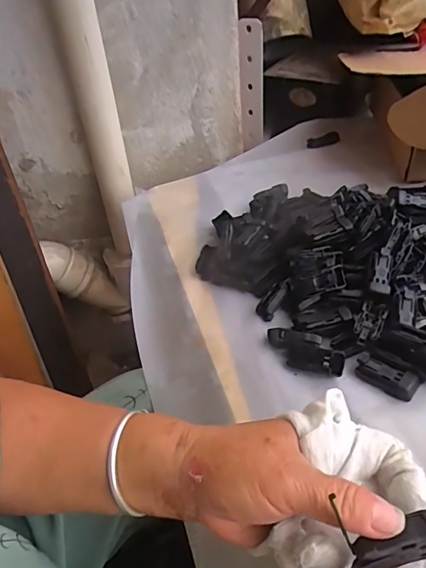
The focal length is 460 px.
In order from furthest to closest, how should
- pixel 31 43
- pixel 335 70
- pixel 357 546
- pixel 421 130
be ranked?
pixel 335 70
pixel 31 43
pixel 421 130
pixel 357 546

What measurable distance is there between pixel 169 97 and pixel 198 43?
0.254ft

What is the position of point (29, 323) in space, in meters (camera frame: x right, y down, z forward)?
(-0.291, 0.063, 0.726)

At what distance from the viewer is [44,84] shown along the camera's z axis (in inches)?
24.49

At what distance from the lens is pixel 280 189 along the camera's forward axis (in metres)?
0.578

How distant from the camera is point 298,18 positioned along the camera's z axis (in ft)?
2.344

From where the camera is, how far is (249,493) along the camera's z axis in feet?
0.723

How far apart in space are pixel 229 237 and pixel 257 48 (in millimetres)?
349

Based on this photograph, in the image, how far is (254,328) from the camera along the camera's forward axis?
42.6cm

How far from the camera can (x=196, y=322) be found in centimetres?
44.7

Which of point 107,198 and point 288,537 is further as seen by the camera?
point 107,198

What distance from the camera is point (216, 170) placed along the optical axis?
66.7 centimetres

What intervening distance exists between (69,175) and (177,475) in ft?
1.859

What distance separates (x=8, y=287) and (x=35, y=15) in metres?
0.358

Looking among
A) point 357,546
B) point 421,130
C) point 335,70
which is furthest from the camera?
point 335,70

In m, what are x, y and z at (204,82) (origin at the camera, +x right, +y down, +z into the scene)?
(-0.011, -0.277, 0.650)

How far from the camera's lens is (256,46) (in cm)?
68.0

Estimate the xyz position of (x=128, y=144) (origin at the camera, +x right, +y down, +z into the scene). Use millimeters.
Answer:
(-125, -207, 695)

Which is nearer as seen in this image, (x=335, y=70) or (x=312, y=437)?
(x=312, y=437)

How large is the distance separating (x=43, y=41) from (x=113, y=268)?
0.330m

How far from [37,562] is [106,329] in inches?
28.43

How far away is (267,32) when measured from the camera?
0.698 metres

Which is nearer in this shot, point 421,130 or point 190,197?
point 421,130
